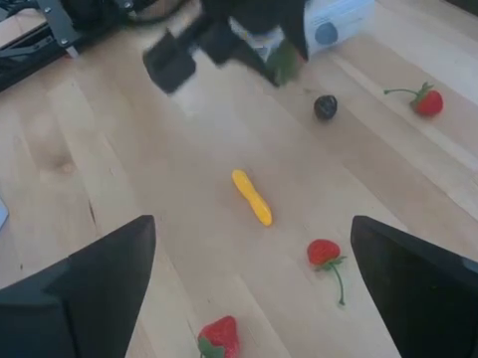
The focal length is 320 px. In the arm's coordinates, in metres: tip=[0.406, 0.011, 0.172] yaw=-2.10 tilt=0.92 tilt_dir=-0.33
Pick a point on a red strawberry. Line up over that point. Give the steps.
Red strawberry: at (218, 341)
Where the gripper would land: (301, 310)
Error right in the picture ≈ -0.060 m
Error up in the picture ≈ -0.022 m
Picture right, in the arm's axes = (cos(yaw), sin(yaw)) = (cos(-2.10), sin(-2.10)) = (-0.505, -0.863)
Picture up, in the arm's axes = (-sin(yaw), cos(yaw)) = (0.863, -0.505)
Move = error right × picture right + error up × picture up = -0.060 × (-0.505, -0.863) + (-0.022) × (0.863, -0.505) = (0.011, 0.063) m
Goal = tip + move = (0.406, 0.011) + (0.011, 0.063) = (0.417, 0.074) m
Length of the move = √(0.011² + 0.063²) = 0.064 m
Lined up before moving (within 0.02 m)? 0.064 ≥ 0.02, so no
